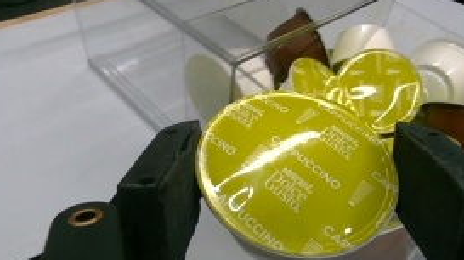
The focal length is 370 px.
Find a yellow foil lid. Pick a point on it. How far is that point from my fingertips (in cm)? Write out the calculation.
Where the fingertips would meet: at (293, 148), depth: about 11.2 cm
Yellow foil lid: at (298, 174), depth: about 9.1 cm
Ahead = object depth - fingertip depth = 9.1 - 11.2 = -2.1 cm
Right of the fingertips: about -0.1 cm
Down from the fingertips: about 0.5 cm
Total distance = sqrt(ahead^2 + right^2 + down^2) = sqrt((-2.1)^2 + (-0.1)^2 + 0.5^2) = 2.2 cm
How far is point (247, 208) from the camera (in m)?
0.09
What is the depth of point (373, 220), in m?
0.09
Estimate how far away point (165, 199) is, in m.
0.07
